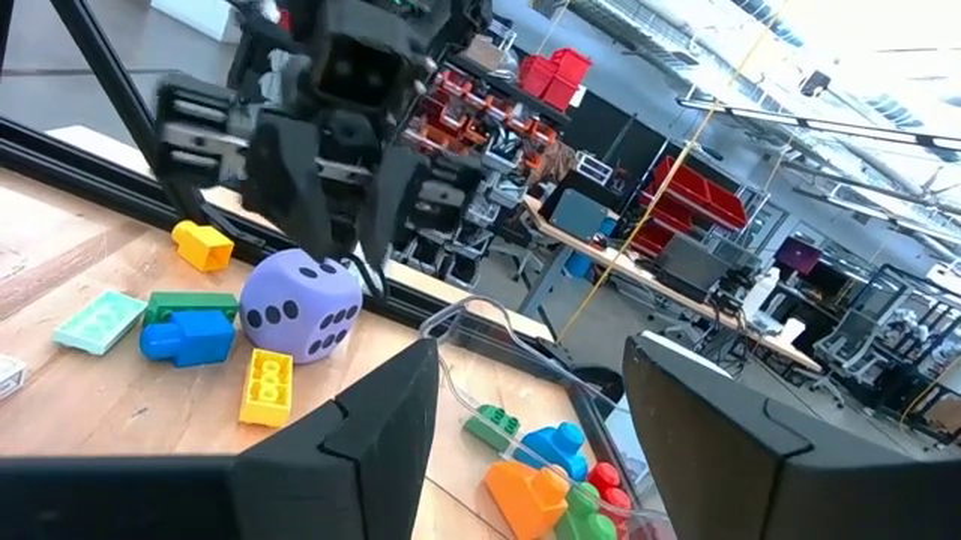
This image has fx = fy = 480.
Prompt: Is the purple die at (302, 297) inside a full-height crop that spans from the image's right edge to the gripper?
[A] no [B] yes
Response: [A]

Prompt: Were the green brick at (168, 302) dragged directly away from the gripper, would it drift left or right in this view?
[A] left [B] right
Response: [A]

